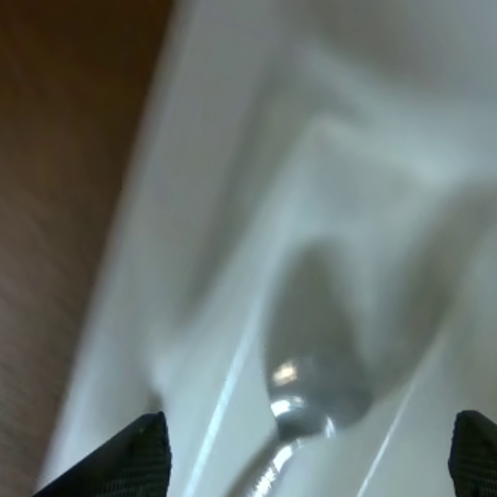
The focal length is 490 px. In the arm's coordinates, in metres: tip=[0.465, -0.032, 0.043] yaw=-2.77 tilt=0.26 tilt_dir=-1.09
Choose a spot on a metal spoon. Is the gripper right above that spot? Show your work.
Metal spoon: at (317, 380)
Where the gripper would land: (316, 348)
Offset right in the picture ≈ 0.001 m
Offset up in the picture ≈ -0.011 m
Picture right, in the arm's axes = (cos(yaw), sin(yaw)) = (cos(-2.77), sin(-2.77)) = (-0.932, -0.363)
Picture up, in the arm's axes = (-sin(yaw), cos(yaw)) = (0.363, -0.932)
Move = offset right × picture right + offset up × picture up = 0.001 × (-0.932, -0.363) + (-0.011) × (0.363, -0.932) = (-0.005, 0.010) m
Goal = tip + move = (0.465, -0.032) + (-0.005, 0.010) = (0.460, -0.022) m
Distance to move = √((-0.005)² + 0.010²) = 0.011 m
Lined up (within 0.02 m)? 0.011 < 0.02, so yes
